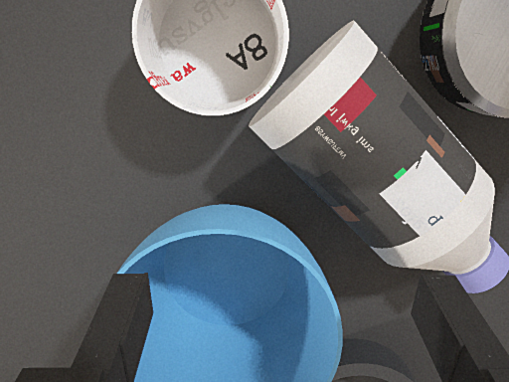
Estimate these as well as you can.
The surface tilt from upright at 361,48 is 44°.
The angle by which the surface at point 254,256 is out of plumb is 90°.
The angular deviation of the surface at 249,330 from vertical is 25°.
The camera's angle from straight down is 16°.
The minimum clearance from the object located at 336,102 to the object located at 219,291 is 2.2 centimeters.
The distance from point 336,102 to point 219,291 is 14.4 centimeters.
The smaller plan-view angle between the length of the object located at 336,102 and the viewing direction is 41°.
